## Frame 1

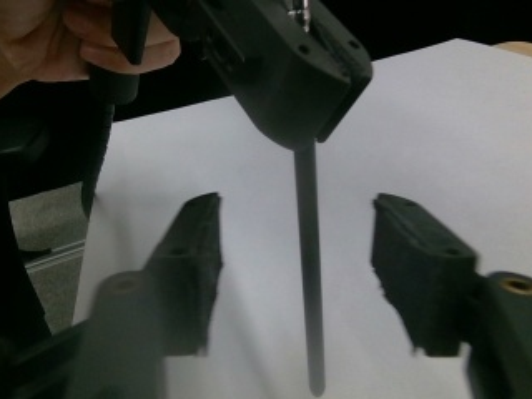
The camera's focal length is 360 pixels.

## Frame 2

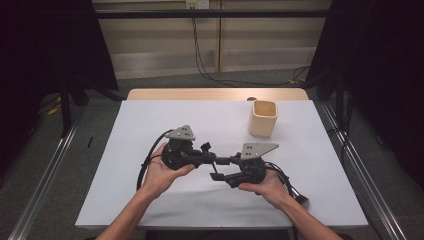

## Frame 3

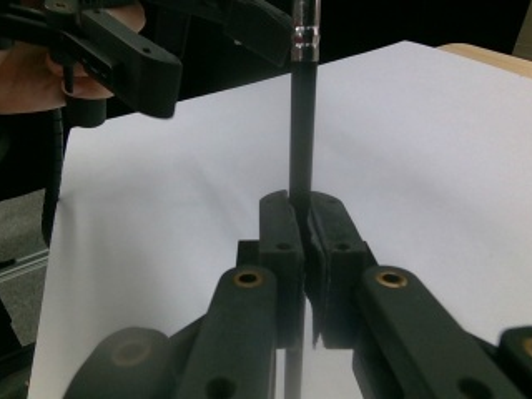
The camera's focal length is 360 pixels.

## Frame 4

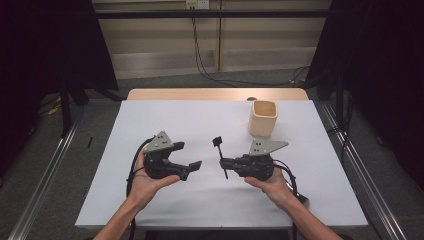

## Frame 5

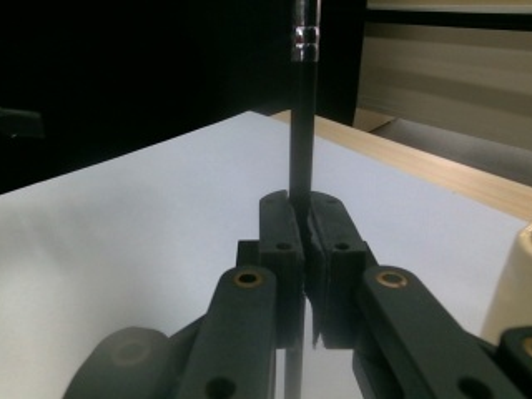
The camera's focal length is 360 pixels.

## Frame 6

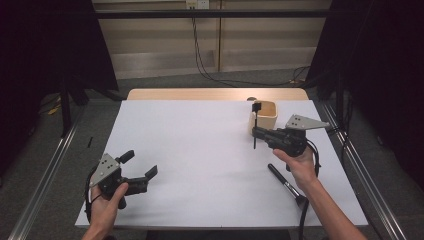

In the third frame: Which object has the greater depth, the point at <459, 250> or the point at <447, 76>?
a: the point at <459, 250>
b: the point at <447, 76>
b

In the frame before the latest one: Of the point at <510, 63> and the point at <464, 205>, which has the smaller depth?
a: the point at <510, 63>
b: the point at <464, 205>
b

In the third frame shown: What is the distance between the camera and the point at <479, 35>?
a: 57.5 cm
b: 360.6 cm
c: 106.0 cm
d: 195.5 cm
c

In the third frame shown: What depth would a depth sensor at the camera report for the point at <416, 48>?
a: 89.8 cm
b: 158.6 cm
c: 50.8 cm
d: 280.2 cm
c

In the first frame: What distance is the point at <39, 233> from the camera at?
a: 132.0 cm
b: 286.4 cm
a

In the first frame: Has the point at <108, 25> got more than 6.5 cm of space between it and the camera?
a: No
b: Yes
b

